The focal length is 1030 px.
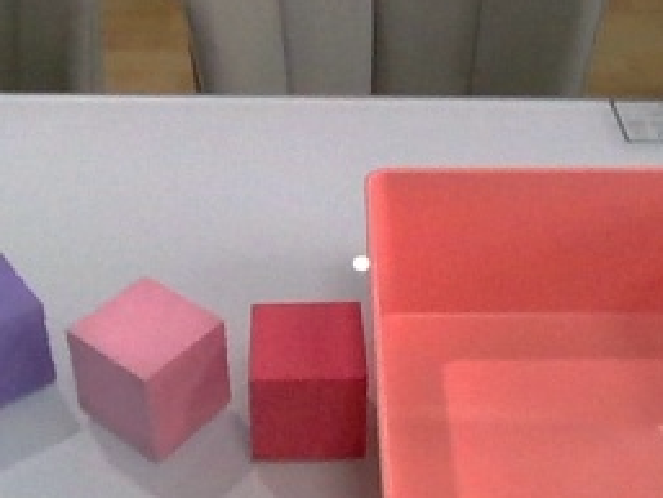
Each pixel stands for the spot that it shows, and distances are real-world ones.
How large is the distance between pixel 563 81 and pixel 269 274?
0.481m

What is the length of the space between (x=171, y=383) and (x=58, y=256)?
0.211m

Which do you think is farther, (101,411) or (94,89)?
(94,89)

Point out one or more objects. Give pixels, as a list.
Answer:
- pink bin [568, 192]

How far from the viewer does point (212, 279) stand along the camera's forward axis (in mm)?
689

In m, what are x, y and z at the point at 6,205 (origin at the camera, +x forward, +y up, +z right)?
(0.768, 0.033, -0.246)

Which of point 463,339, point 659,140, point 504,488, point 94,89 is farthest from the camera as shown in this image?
point 94,89

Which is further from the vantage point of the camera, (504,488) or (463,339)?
(463,339)

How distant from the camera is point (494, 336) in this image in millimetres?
638

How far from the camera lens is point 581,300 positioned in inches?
25.59

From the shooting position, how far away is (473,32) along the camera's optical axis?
1077 mm

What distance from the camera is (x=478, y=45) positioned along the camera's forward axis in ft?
3.539

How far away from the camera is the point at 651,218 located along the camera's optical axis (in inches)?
24.19

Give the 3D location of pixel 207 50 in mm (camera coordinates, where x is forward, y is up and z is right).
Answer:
(992, 194, -121)

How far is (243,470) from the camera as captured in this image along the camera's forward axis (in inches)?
21.91

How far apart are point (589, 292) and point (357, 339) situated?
0.583ft

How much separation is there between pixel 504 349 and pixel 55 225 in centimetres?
33.6

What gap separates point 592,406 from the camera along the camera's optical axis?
1.944ft
